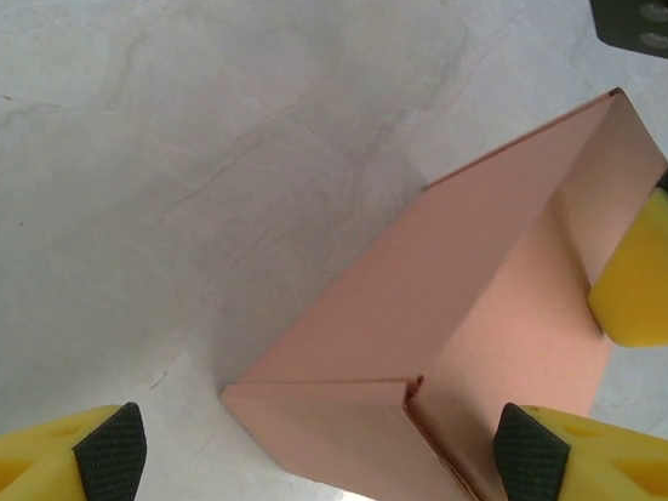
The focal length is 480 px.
In this picture, how far from the camera is the paper box at pixel (445, 311)?
[A] 4 inches
[B] 3 inches
[C] 2 inches
[D] 7 inches
A
In this picture, how far from the camera is the spot at pixel (57, 245)?
[A] 3 inches
[B] 6 inches
[C] 2 inches
B
In this picture, how far from the camera is the spot at pixel (430, 90)?
[A] 11 inches
[B] 20 inches
A
In this picture, how far from the camera is the spot at pixel (606, 199)?
[A] 6 inches
[B] 11 inches
[C] 3 inches
[D] 2 inches
A
In this picture, how far from the camera is the spot at pixel (246, 295)?
[A] 35 inches
[B] 7 inches
[C] 16 inches
[D] 76 inches
B
In this picture, how far from the camera is the spot at pixel (215, 238)?
[A] 15 inches
[B] 7 inches
B
Report the point-to-point distance between the spot at pixel (430, 90) and the paper box at pixel (445, 311).
[A] 15 inches
[B] 8 inches
B
